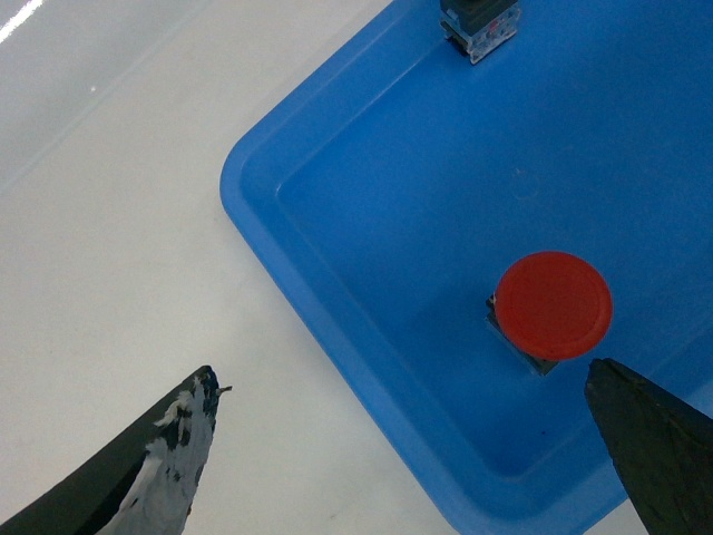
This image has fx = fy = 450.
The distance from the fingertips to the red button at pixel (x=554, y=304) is 8 cm.
